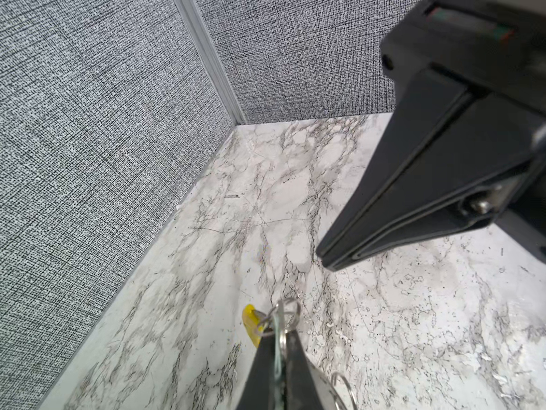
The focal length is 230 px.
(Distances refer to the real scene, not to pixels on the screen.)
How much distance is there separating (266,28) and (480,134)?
67.9 cm

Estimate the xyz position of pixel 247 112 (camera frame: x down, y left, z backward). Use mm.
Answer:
(-307, 89, -826)

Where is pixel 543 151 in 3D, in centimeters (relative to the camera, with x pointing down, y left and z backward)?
(-1.3, -7.2, -6.0)

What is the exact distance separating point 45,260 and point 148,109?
0.369 metres

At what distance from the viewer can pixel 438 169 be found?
0.075 meters

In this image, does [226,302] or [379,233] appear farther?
[226,302]

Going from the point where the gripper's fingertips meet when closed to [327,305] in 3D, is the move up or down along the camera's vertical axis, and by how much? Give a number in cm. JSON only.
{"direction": "down", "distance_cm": 8.8}

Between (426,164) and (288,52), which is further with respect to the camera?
(288,52)

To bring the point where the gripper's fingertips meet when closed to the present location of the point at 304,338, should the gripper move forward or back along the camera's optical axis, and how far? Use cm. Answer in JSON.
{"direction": "forward", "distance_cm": 22.9}

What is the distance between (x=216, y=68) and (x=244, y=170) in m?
0.348

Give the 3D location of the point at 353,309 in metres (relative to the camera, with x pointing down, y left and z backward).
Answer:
(0.140, -0.116, -0.323)

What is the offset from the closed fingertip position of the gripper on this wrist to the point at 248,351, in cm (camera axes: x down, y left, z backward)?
(15.1, 3.7, -24.3)

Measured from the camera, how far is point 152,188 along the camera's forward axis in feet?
1.961

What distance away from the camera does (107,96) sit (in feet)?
1.645

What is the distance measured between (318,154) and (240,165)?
8.52 inches

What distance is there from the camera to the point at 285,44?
0.616 metres

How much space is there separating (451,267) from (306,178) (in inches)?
11.83

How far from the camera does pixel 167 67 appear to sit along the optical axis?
2.020ft

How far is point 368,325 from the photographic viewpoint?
30.5 cm

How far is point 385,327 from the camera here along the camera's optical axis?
29.7 cm

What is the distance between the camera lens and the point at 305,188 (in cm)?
50.2

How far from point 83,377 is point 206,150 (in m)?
0.568

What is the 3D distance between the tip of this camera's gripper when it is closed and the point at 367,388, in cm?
25.5

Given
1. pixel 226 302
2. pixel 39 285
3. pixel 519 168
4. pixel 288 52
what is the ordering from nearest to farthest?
pixel 519 168, pixel 226 302, pixel 39 285, pixel 288 52

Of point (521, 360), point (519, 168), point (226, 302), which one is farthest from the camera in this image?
point (226, 302)

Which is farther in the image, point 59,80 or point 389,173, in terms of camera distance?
point 59,80

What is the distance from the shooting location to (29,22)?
39.7cm
